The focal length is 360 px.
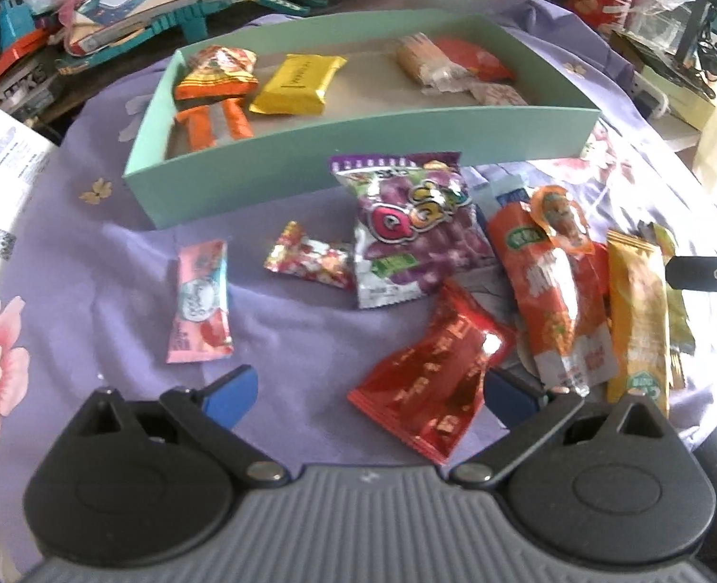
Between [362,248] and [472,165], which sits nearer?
[362,248]

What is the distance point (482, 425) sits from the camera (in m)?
0.168

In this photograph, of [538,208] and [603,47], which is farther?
[603,47]

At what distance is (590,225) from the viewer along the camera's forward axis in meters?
0.229

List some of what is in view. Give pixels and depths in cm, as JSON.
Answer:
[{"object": "teal tray", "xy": [317, 168], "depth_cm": 22.8}, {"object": "small candy", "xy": [309, 256], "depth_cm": 20.4}, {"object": "long orange packet", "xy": [545, 282], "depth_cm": 17.6}, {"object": "yellow bar", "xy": [296, 84], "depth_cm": 28.3}, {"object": "purple grape bag", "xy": [402, 230], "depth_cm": 20.7}, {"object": "pink bar", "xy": [201, 301], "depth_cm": 18.8}]

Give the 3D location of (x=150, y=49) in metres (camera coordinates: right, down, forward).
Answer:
(-0.361, -0.408, 0.420)

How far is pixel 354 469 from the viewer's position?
0.206 feet

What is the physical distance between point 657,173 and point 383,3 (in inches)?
20.54

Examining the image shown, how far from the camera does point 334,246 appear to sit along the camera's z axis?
0.701 ft

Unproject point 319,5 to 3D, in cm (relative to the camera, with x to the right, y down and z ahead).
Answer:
(-7.0, -48.7, 45.8)

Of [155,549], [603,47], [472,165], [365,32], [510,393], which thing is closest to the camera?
[155,549]

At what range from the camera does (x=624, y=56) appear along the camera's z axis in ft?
1.433

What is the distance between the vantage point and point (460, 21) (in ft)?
1.114

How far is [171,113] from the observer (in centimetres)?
27.9

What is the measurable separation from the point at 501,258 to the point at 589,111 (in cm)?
17.2

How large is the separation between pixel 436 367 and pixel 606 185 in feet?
0.791

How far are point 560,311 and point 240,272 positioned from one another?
19.1 cm

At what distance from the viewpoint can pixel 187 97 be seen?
282 mm
